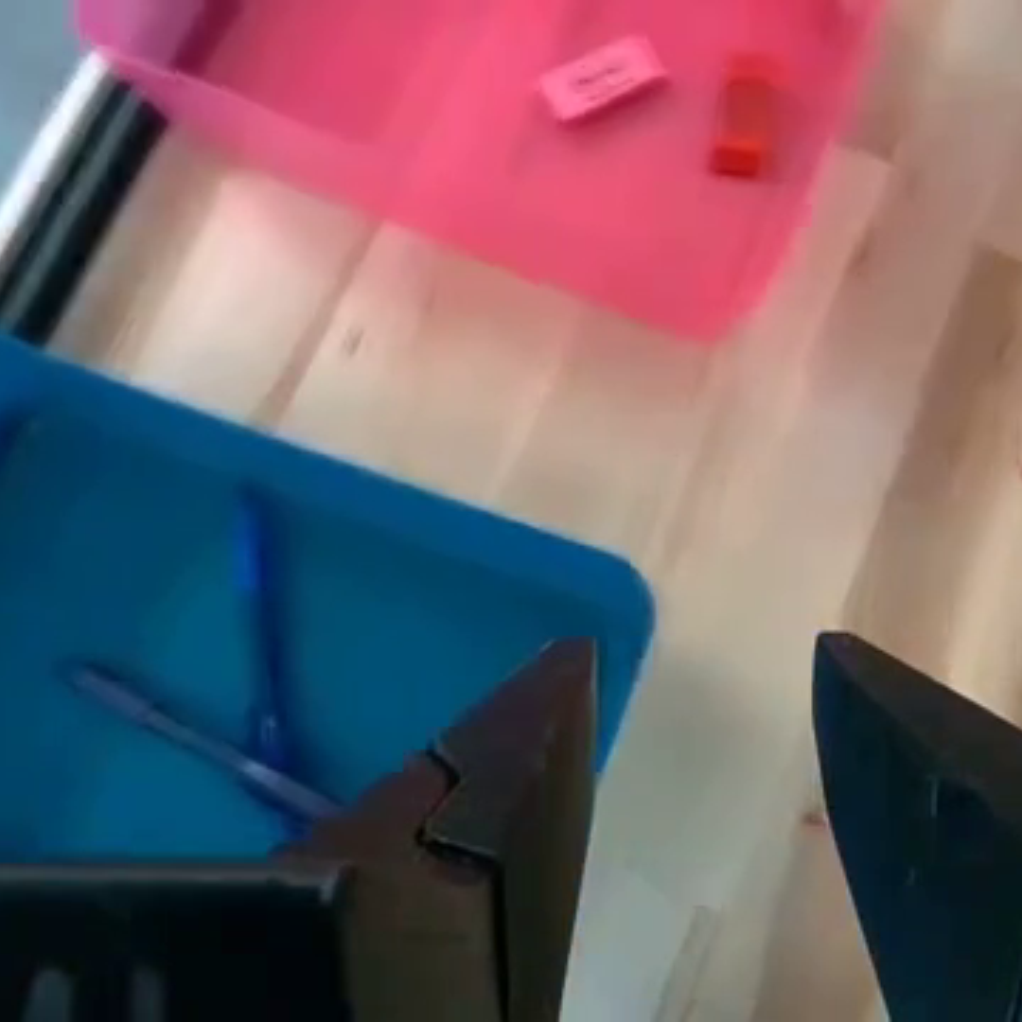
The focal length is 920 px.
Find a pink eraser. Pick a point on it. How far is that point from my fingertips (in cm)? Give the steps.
Where the fingertips would meet: at (721, 680), depth ≈ 11.0 cm
Pink eraser: at (614, 72), depth ≈ 37.5 cm
Forward = object depth - fingertip depth = 37.5 - 11.0 = 26.5 cm
Right of the fingertips ≈ -1.9 cm
Down from the fingertips ≈ -20.2 cm
Straight-line distance = √(forward² + right² + down²) = √(26.5² + (-1.9)² + (-20.2)²) = 33.4 cm
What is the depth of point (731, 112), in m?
0.37
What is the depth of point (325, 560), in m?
0.34
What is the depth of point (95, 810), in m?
0.32
